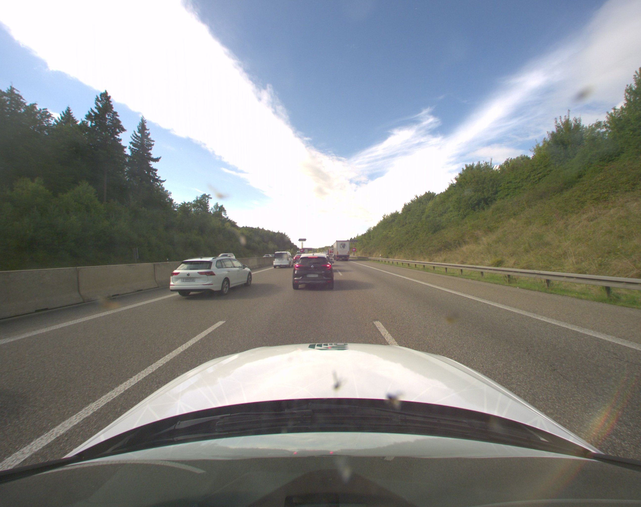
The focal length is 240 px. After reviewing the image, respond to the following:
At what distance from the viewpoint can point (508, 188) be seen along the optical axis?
2978 cm

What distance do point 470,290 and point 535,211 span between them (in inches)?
702

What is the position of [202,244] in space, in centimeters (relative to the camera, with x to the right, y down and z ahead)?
(-2960, -171, 5782)

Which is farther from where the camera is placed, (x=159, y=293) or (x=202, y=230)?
(x=202, y=230)

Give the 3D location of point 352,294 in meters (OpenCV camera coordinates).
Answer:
(1.01, 1.53, 8.69)

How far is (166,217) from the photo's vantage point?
58.3 m

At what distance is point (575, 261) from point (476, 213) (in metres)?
18.6

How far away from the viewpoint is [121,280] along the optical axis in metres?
9.63

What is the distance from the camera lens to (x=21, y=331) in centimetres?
496

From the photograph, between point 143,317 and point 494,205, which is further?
point 494,205

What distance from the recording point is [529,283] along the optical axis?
40.1 ft

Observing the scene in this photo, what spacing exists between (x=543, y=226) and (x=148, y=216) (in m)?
65.5

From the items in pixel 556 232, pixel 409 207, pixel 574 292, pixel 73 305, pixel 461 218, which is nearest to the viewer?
pixel 73 305

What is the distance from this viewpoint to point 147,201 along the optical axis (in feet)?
247

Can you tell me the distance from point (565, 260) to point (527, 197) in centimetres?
1654

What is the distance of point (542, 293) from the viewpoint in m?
8.39

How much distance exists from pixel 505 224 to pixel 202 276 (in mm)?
26103

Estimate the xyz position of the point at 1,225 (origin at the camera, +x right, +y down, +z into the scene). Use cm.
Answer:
(-2951, -239, 2186)

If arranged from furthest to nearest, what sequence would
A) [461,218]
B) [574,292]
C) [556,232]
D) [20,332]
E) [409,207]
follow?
[409,207], [461,218], [556,232], [574,292], [20,332]

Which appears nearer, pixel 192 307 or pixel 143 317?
pixel 143 317

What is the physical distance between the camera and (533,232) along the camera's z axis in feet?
58.0

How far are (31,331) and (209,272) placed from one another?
4.01 m

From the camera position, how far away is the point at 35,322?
218 inches
